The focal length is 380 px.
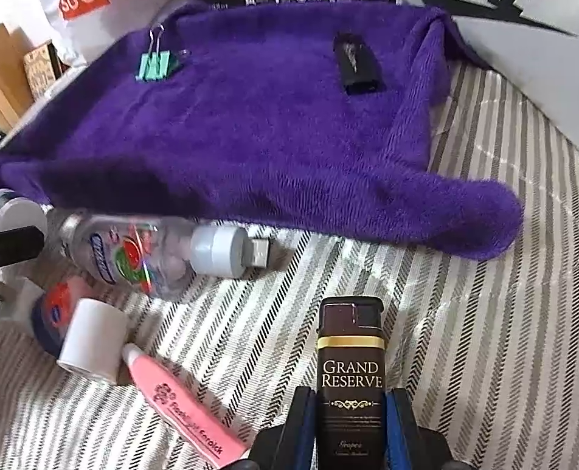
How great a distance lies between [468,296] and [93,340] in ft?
0.526

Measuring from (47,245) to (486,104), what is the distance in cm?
31.2

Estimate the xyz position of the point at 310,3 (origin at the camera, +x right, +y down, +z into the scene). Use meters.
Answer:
(0.009, -0.198, 0.275)

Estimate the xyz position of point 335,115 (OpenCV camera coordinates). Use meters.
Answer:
(0.025, -0.073, 0.219)

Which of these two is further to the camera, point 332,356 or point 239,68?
point 239,68

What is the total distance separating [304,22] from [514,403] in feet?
1.008

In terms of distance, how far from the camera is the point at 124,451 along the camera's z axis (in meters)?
0.132

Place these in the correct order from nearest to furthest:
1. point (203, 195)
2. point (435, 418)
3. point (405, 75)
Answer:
point (435, 418) → point (203, 195) → point (405, 75)

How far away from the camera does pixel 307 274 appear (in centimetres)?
16.3

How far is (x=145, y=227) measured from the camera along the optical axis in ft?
0.500

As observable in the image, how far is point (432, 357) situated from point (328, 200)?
7.2cm

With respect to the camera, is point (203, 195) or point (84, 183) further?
point (84, 183)

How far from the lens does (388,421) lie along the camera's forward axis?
9.7 centimetres

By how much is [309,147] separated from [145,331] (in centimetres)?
12.8

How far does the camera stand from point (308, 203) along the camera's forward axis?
14.9cm

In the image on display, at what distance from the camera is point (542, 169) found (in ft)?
0.570

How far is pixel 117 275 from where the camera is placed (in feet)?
0.545

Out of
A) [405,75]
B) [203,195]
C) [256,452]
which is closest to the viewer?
[256,452]

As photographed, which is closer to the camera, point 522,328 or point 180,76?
point 522,328

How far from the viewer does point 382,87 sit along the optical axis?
8.90 inches

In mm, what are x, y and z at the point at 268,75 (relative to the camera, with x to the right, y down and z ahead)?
(-19, -121, 267)

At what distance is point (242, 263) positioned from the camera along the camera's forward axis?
162mm

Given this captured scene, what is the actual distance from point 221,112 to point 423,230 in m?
0.173
